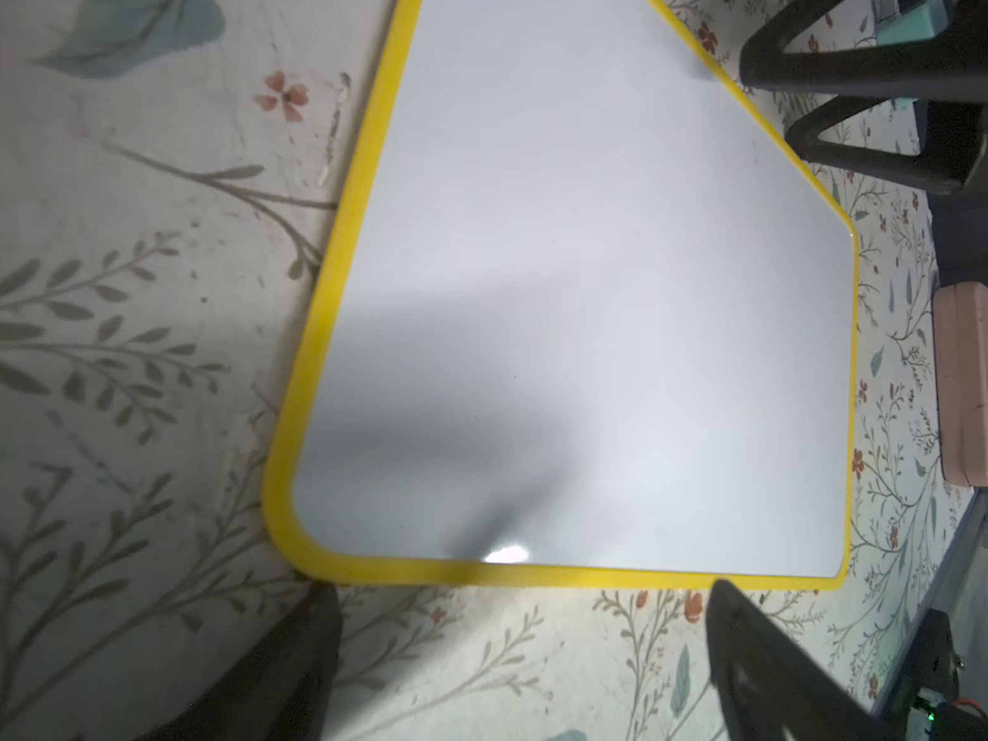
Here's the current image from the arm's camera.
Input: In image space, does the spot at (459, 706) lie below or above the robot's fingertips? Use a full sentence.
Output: The spot at (459, 706) appears below the robot's fingertips in the photo.
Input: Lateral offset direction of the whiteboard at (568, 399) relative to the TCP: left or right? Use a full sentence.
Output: To reach the whiteboard at (568, 399), the hand has to go right.
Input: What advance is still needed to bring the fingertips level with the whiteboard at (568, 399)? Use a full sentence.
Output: Along the tool axis, the whiteboard at (568, 399) sits beyond the tool tip by 2 in.
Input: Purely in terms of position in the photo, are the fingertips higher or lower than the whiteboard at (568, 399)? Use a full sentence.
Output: In the photo, the fingertips appear lower than the whiteboard at (568, 399).
